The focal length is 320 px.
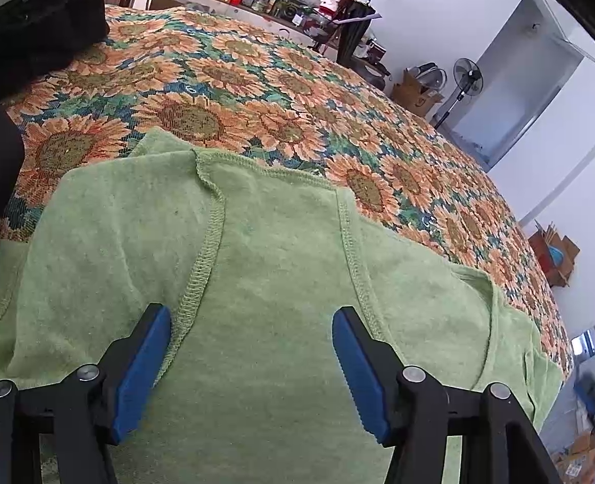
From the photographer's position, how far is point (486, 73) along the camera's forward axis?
2957 millimetres

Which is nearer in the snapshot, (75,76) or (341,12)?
(75,76)

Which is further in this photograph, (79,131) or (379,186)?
(379,186)

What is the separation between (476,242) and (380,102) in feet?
0.86

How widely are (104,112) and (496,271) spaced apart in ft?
1.47

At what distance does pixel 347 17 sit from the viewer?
149.0 centimetres

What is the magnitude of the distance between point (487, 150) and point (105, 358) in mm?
4872

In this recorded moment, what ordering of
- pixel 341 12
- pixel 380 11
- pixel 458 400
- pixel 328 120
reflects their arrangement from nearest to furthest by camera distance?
pixel 458 400 → pixel 328 120 → pixel 341 12 → pixel 380 11

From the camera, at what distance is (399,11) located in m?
2.02

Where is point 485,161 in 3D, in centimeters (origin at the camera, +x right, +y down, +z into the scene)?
(279.8, -111.6, 394.8)

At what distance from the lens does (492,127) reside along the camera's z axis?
356.1 cm

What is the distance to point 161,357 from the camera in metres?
0.09

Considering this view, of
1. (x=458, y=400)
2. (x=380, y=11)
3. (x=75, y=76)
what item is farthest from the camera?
(x=380, y=11)

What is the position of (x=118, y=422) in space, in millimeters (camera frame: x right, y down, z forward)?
(-40, 43, 57)

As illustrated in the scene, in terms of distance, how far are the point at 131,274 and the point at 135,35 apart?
32.1 centimetres

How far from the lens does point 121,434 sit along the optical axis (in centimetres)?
5.7

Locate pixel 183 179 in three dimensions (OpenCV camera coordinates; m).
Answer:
(-0.053, -0.030, 0.141)

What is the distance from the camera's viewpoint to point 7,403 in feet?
0.15

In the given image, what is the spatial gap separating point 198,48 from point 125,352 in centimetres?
30.8

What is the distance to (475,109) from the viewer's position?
3.42m

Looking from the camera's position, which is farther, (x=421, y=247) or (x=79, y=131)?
(x=421, y=247)

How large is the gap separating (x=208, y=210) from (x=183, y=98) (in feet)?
0.41

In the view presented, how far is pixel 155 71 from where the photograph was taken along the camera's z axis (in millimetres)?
215
